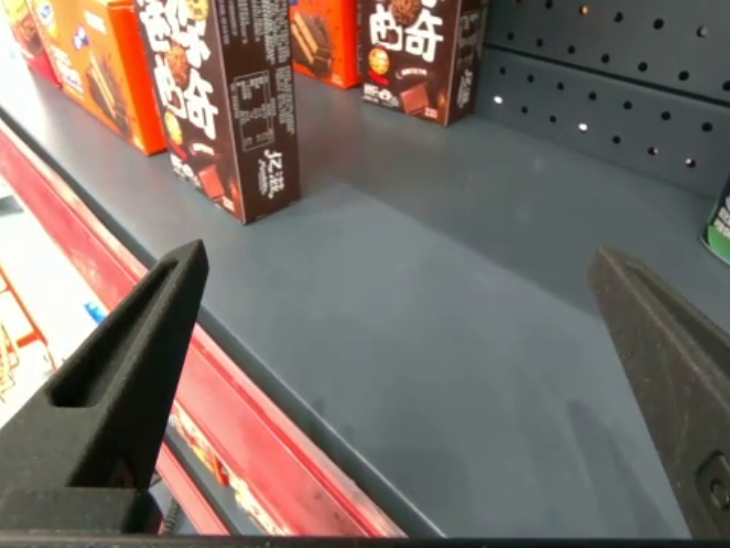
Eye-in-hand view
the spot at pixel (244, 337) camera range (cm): 25
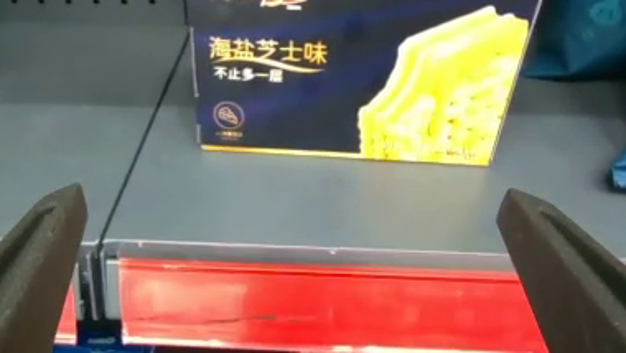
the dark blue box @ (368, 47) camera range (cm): 28
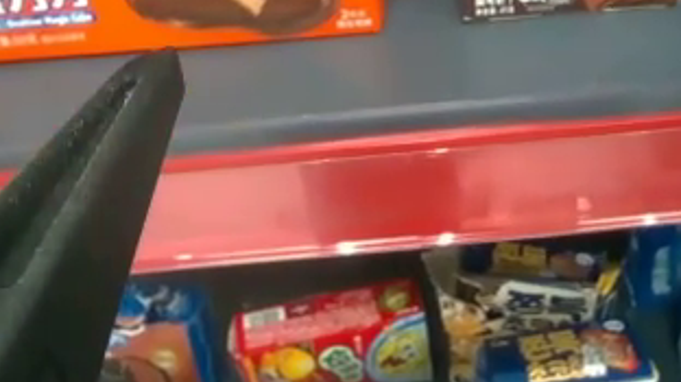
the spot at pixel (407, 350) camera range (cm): 59
